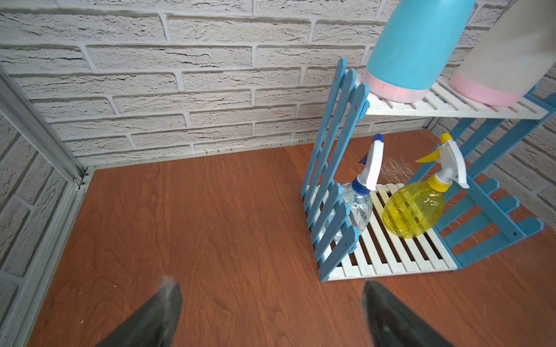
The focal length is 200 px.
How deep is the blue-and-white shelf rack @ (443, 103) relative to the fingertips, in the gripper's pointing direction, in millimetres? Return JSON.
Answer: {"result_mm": 213}
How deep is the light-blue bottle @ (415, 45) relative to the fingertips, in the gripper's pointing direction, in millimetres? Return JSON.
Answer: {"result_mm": 183}
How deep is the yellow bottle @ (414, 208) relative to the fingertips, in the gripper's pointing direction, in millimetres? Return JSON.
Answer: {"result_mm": 257}
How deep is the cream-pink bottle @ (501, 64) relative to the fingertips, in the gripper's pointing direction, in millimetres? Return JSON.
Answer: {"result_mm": 219}
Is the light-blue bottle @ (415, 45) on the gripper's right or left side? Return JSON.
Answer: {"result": "right"}
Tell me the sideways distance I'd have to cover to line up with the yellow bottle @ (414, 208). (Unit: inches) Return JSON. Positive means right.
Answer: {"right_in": 11.0}
